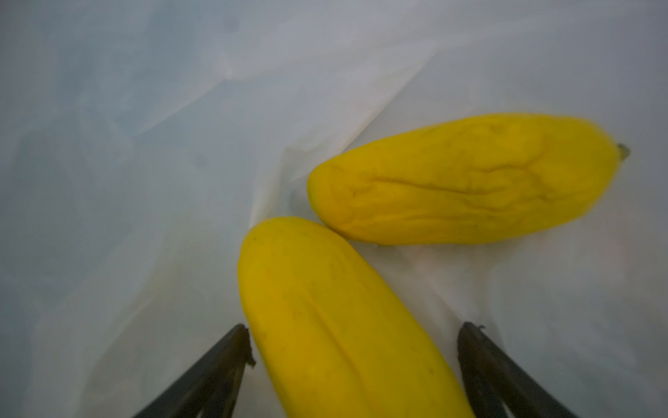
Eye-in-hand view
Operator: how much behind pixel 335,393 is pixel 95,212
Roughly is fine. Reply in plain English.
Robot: Pixel 95,212 is farther by 14cm.
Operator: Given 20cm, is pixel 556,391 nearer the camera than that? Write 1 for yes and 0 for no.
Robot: 1
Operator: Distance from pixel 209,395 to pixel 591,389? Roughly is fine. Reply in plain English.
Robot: Best guess: 14cm.
